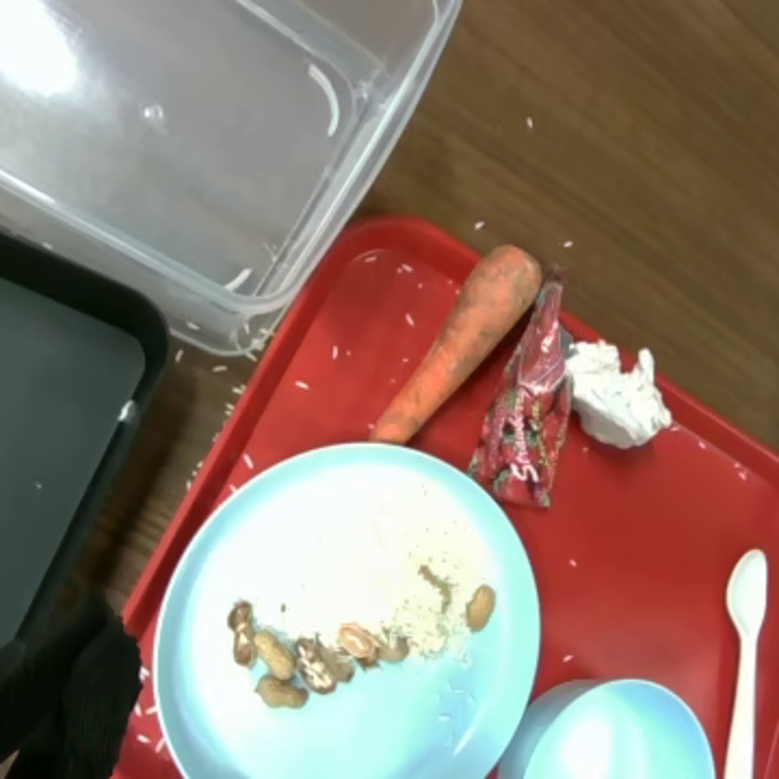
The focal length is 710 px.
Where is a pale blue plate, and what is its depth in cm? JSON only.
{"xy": [418, 721], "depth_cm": 34.9}
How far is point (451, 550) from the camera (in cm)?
36.6
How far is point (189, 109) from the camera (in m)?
0.347
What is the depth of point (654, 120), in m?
0.483
